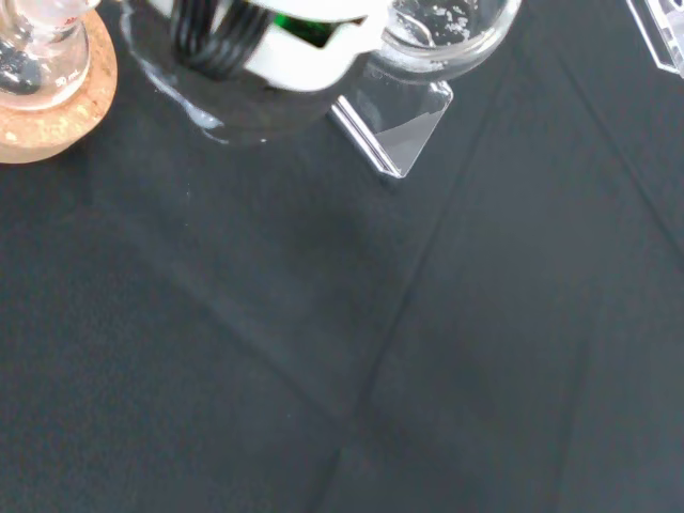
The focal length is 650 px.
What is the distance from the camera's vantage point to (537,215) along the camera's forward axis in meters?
0.54

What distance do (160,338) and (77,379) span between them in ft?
0.14

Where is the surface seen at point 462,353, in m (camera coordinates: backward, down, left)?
(-0.451, 0.066, -0.081)

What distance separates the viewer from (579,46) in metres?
0.62

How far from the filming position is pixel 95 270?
293 millimetres

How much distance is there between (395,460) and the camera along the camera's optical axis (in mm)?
398

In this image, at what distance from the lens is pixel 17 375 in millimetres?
267

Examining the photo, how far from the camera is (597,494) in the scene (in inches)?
21.09

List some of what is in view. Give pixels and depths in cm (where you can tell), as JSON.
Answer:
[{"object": "plastic funnel", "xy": [203, 91]}, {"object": "round-bottom flask", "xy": [37, 55], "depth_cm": 23.9}, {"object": "cork ring", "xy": [55, 106]}]

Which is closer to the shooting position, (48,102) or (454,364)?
(48,102)

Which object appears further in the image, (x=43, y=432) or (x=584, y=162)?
(x=584, y=162)

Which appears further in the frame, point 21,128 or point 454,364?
point 454,364

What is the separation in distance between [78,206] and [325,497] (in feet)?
0.66

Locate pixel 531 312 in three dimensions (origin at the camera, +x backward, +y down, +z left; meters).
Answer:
(-0.513, 0.043, -0.146)

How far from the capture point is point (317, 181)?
386 millimetres

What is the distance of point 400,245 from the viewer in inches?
16.74

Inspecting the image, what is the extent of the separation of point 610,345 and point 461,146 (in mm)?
243

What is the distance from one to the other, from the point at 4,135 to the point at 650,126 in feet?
2.12
